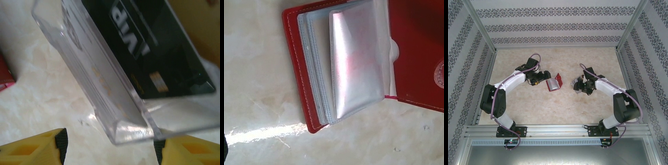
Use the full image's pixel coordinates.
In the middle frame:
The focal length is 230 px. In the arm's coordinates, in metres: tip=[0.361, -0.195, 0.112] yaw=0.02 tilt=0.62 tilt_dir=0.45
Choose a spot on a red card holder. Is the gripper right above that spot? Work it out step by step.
Red card holder: pixel (375, 55)
Where the gripper would land: (268, 80)
Error right in the image ≈ 0.086 m
Error up in the image ≈ 0.013 m
Image right, in the arm's axes = (cos(yaw), sin(yaw)) = (cos(0.02), sin(0.02)) = (1.000, 0.020)
Image up, in the arm's axes = (-sin(yaw), cos(yaw)) = (-0.020, 1.000)
Move = error right × image right + error up × image up = 0.086 × (1.000, 0.020) + 0.013 × (-0.020, 1.000) = (0.086, 0.015) m
Target = tip + move = (0.361, -0.195) + (0.086, 0.015) = (0.447, -0.180) m
Distance to move = √(0.086² + 0.015²) = 0.087 m
Lined up (within 0.02 m)? 0.087 ≥ 0.02, so no
